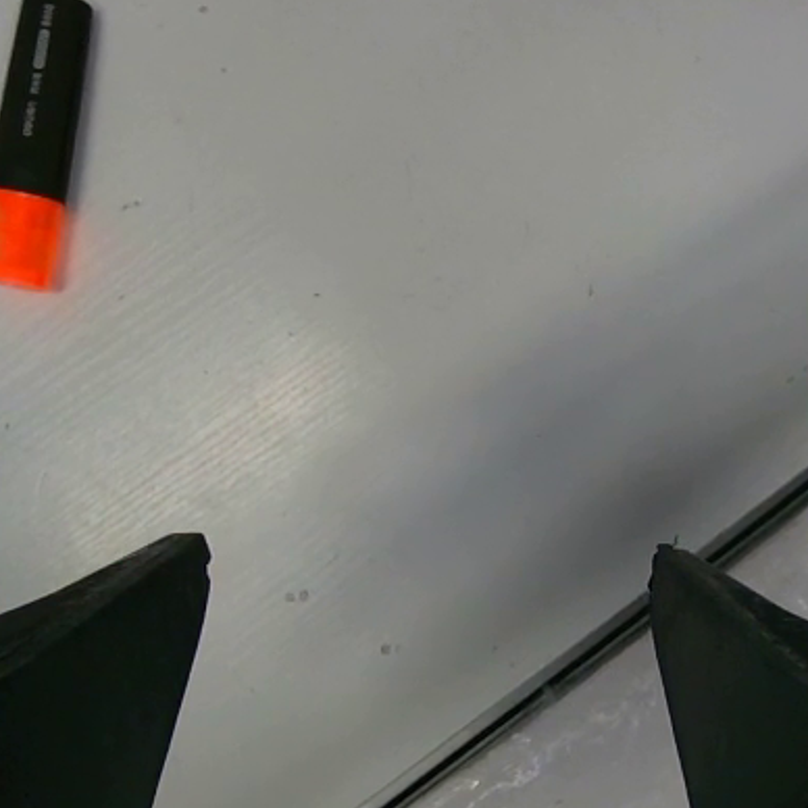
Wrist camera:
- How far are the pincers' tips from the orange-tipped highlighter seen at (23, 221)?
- 22.5 centimeters.
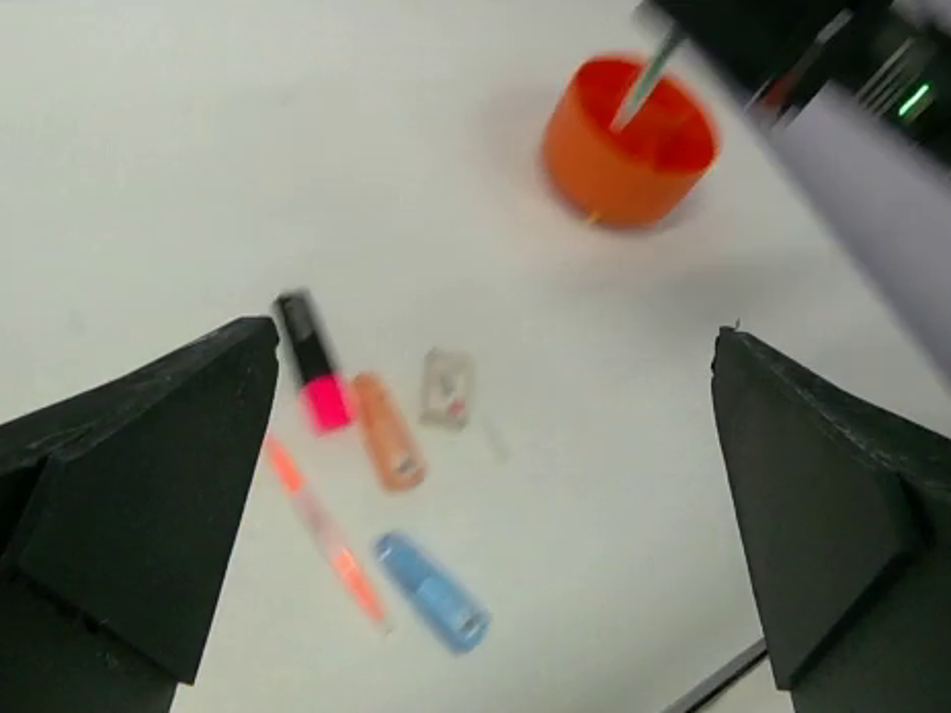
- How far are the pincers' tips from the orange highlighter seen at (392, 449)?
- 40.7 centimeters.
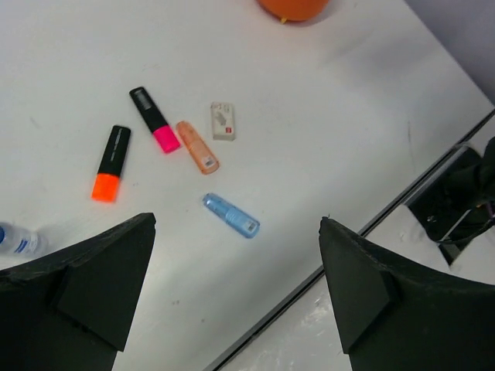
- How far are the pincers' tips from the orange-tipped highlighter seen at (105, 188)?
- 28.3 centimeters.
